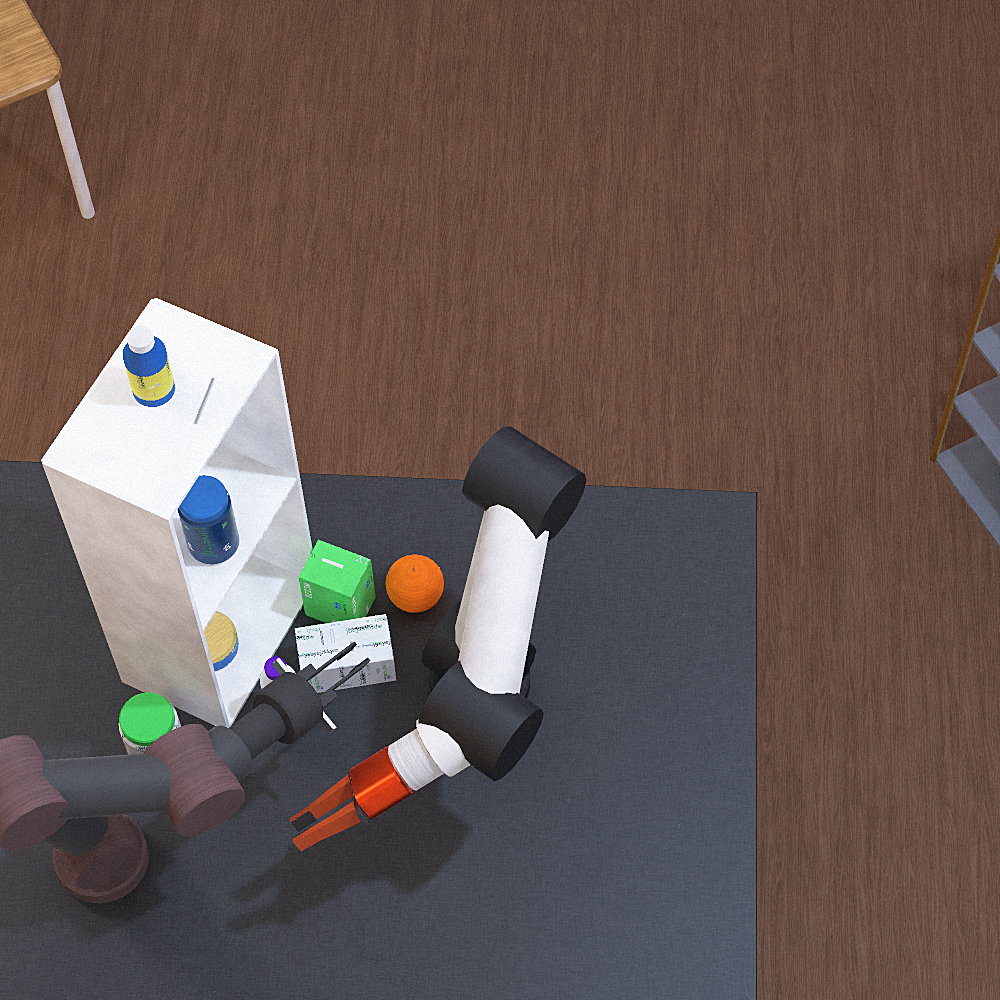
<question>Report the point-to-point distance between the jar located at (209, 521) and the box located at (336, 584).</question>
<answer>The real-world distance between the jar located at (209, 521) and the box located at (336, 584) is approximately 0.34 m.</answer>
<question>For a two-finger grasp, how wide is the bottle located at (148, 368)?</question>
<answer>Width-wise, the bottle located at (148, 368) comes in at 0.05 m.</answer>
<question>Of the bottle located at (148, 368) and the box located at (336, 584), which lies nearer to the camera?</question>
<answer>Of the bottle located at (148, 368) and the box located at (336, 584), the lower depth value goes to the bottle.</answer>
